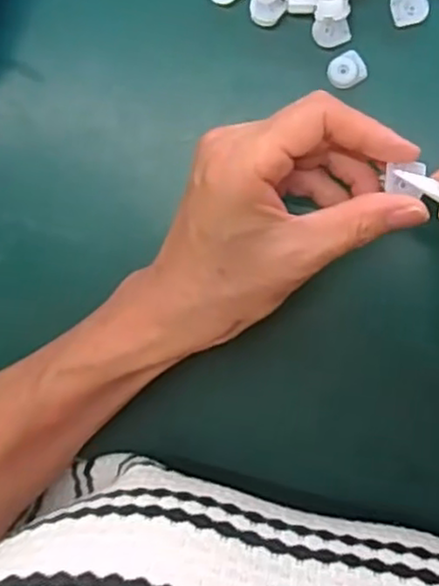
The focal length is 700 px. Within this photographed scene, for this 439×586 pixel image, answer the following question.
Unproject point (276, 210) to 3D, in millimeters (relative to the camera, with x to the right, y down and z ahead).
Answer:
(22, -33, 272)

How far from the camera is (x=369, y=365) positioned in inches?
13.86

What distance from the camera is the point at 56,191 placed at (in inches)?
14.64

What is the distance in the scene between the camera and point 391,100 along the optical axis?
0.344 meters

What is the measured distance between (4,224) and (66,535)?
0.544ft

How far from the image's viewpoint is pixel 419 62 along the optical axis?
1.101 ft

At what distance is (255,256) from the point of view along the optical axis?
0.276m

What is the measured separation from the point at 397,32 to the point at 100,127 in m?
0.161

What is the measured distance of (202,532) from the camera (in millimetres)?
271

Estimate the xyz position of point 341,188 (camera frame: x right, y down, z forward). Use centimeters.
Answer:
(5.4, -4.7, 30.3)

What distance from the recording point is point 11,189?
37.6cm

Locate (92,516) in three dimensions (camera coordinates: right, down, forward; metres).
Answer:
(-0.043, 0.077, 0.281)

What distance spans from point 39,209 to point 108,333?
3.87 inches

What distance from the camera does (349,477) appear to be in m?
0.349

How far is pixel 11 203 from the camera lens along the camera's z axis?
1.232 ft

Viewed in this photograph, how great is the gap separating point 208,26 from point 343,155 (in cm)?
11.4

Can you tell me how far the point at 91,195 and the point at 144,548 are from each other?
177mm
